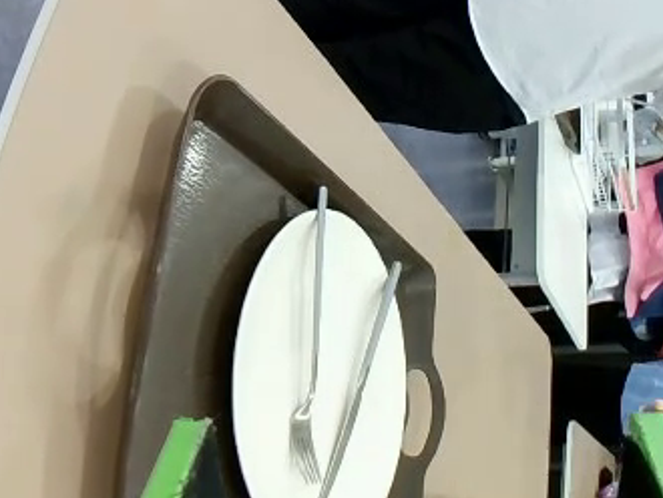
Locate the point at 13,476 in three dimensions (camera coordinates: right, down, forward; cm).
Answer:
(-14.6, 10.3, 30.0)

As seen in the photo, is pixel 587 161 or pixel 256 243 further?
pixel 587 161

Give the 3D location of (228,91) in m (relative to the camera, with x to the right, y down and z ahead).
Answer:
(-0.062, -0.093, 0.424)

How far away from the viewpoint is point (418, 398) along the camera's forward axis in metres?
0.725

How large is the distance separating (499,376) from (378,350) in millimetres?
434

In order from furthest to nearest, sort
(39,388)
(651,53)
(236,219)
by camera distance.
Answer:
1. (651,53)
2. (236,219)
3. (39,388)

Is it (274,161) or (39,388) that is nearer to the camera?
(39,388)

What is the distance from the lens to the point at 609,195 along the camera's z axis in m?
2.201

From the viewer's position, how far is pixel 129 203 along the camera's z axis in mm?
385

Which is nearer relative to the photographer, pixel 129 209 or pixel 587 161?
pixel 129 209

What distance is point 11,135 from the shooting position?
316 millimetres

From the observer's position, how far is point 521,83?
1266mm

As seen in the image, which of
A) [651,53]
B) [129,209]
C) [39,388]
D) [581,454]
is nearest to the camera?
[39,388]

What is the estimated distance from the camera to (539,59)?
1.221 metres

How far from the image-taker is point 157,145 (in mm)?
408

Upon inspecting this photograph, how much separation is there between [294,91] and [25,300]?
0.291 m

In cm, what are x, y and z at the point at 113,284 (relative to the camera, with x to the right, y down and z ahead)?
(-11.5, 1.9, 37.2)

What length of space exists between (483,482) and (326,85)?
0.565m

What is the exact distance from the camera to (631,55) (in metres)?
1.151

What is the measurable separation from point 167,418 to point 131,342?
0.160 feet

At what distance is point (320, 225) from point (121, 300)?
179 millimetres

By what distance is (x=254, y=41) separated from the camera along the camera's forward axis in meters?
0.500

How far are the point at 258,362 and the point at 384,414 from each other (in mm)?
180
